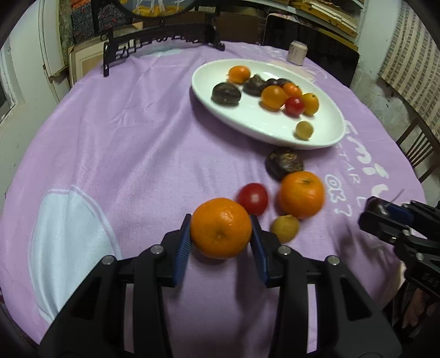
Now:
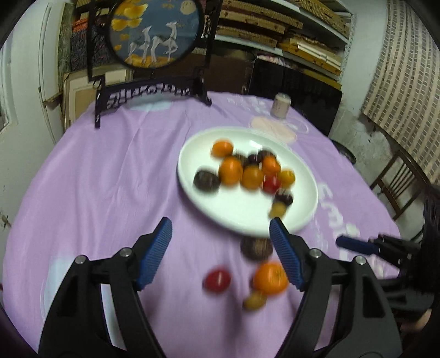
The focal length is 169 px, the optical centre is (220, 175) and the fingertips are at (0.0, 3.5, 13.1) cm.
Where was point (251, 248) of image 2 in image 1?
[278, 164]
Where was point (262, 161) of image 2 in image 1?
[282, 85]
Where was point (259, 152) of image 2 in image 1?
[278, 79]
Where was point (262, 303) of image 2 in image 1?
[293, 235]
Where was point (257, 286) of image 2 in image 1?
[288, 206]
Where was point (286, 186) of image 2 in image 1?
[310, 109]
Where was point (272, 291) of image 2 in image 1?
[308, 208]
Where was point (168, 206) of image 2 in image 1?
[180, 121]
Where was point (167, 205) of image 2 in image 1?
[179, 118]
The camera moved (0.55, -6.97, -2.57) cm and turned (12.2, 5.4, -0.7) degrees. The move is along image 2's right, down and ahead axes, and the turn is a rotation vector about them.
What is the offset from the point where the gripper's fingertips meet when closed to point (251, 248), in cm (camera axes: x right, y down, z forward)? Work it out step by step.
Match in image 1: (278, 164)
Lens distortion: too large to triangulate
Depth by eye ≈ 19.1 cm
Right of the camera ≈ 3.8 cm
Down from the camera ≈ 8.9 cm
Offset = (right, down, depth) - fingertips = (3.8, 8.9, 19.1) - (0.0, 3.5, 13.1) = (3.8, 5.4, 6.0) cm
Between the fingers? no
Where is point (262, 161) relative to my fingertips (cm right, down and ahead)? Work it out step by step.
Match in image 1: (282, 85)
Lens distortion: too large to triangulate
Depth by eye ≈ 31.2 cm
Right of the camera ≈ 8.1 cm
Down from the camera ≈ -2.7 cm
Offset = (right, down, depth) - fingertips = (8.1, -2.7, 31.2) - (0.0, 3.5, 13.1) = (8.1, -6.2, 18.1) cm
Between the fingers? no
